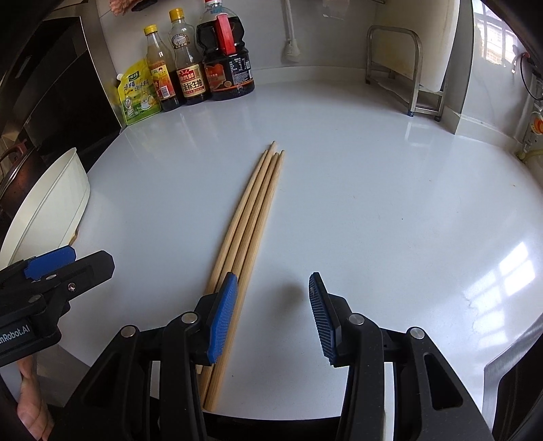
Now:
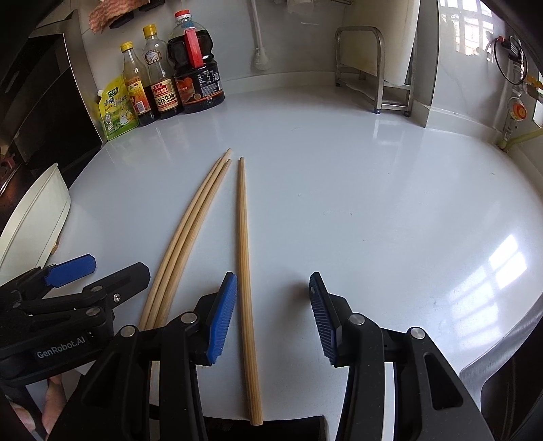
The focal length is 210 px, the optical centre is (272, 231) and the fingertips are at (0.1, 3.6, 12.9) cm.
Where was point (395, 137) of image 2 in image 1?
[425, 141]
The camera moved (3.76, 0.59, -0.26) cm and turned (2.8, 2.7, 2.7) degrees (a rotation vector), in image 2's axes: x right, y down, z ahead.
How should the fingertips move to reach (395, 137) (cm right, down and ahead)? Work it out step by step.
In image 1: (425, 141)
Lens distortion: too large to triangulate
Depth by eye ≈ 23.8 cm
Right of the camera ≈ 17.5 cm
Down from the camera ≈ -13.4 cm
Offset = (right, down, depth) - fingertips = (17.5, -13.4, 23.8) - (0.1, 3.6, 12.9) = (17.4, -17.0, 10.9) cm
Between the fingers? no
